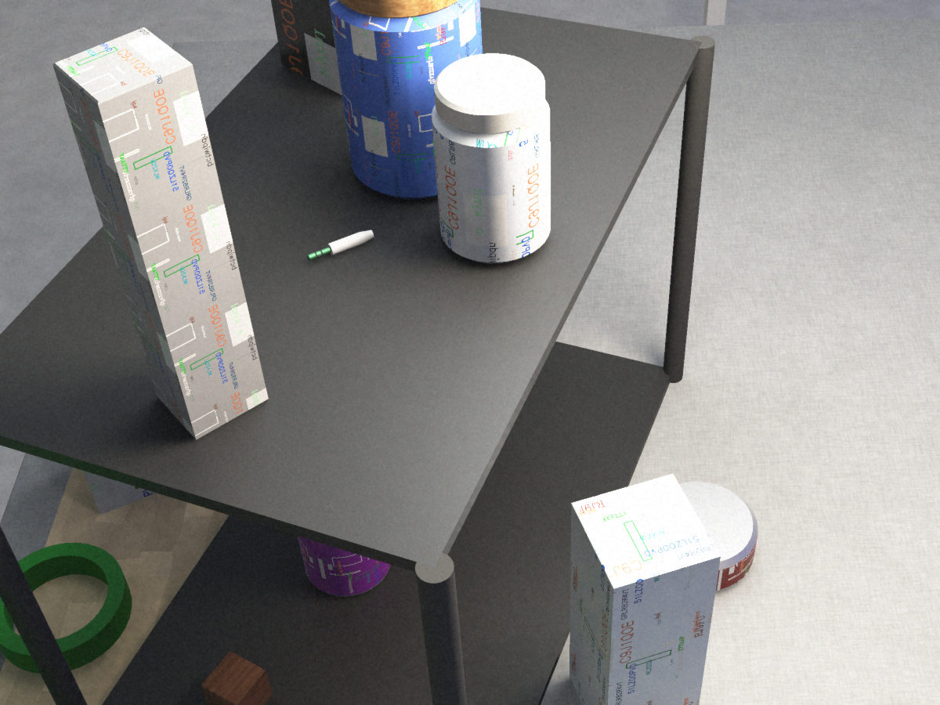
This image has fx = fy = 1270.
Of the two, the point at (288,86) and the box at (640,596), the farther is the point at (288,86).
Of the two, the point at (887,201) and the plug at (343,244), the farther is the point at (887,201).
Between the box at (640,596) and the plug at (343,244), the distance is 0.266 m.
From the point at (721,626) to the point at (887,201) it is 0.545 m.
